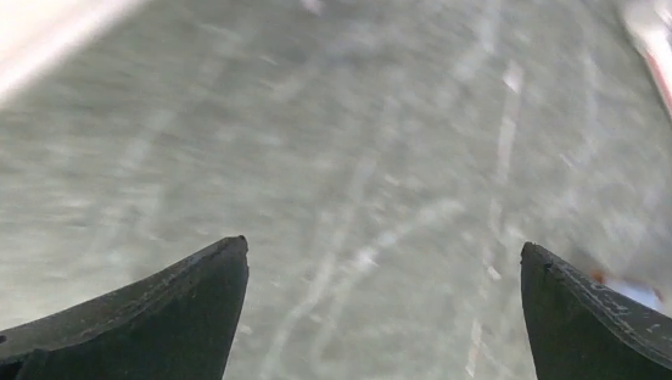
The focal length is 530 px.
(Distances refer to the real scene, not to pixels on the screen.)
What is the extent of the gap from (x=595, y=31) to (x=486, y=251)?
0.733 ft

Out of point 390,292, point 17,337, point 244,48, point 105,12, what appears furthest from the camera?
point 390,292

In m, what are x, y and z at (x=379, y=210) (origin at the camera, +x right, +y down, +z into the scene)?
(0.033, 0.015, 0.391)

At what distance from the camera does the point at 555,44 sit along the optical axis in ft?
1.416

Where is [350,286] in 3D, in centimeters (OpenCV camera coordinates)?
(1.2, 7.1, 39.0)

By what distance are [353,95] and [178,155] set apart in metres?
0.124

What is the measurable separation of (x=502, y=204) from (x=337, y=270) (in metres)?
0.152

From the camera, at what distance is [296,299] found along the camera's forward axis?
14.82 inches

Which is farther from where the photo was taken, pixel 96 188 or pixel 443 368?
pixel 443 368

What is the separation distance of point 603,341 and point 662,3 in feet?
1.442

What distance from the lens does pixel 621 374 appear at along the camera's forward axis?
75mm

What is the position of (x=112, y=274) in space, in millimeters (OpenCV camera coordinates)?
(-133, 51, 335)

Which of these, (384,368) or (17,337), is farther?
(384,368)

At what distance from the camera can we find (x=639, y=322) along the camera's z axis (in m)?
0.083

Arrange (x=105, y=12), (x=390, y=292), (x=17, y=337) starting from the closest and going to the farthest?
(x=17, y=337)
(x=105, y=12)
(x=390, y=292)

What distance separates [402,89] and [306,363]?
21.1cm

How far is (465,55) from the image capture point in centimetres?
40.3

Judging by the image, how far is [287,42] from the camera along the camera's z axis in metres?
0.355

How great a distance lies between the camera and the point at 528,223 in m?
0.442

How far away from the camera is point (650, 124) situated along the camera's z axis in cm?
48.2

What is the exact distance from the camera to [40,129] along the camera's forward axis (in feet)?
1.032

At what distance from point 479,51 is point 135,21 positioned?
244mm

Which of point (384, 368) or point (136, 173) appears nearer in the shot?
point (136, 173)
